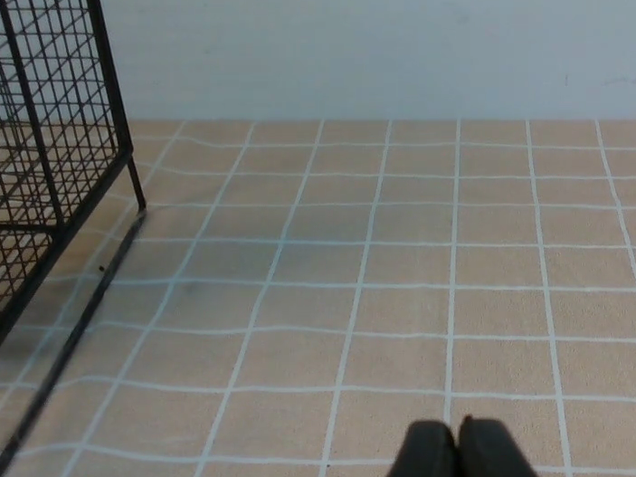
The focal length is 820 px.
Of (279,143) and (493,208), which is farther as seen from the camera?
(279,143)

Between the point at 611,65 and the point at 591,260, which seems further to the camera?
the point at 611,65

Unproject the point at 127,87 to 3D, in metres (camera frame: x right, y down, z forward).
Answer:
(-0.131, -0.105, 0.603)

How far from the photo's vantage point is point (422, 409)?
1.138ft

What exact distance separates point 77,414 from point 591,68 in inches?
15.23

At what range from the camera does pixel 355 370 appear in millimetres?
372

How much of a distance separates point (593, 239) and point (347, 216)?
143 mm

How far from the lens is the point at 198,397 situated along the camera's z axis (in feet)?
1.205

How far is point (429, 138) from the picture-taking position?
1.856ft

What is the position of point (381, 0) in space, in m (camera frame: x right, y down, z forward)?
(0.041, -0.155, 0.539)

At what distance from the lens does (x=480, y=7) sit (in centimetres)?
53.1

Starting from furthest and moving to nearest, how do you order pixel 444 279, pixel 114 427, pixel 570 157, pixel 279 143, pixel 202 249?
pixel 279 143 → pixel 570 157 → pixel 202 249 → pixel 444 279 → pixel 114 427

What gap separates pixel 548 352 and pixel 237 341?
147 millimetres

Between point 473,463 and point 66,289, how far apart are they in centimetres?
37.9

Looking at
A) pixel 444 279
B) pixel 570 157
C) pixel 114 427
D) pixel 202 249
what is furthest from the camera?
pixel 570 157

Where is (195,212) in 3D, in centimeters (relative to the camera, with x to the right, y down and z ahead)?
(-7.2, -1.5, 50.4)

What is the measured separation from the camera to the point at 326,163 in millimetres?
545

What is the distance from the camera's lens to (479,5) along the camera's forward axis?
53.1cm

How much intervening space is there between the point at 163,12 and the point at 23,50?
100mm

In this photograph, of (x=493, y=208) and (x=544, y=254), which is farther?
(x=493, y=208)

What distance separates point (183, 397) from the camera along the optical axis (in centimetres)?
36.8

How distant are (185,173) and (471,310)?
22.9cm

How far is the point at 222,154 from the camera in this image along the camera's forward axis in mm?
565
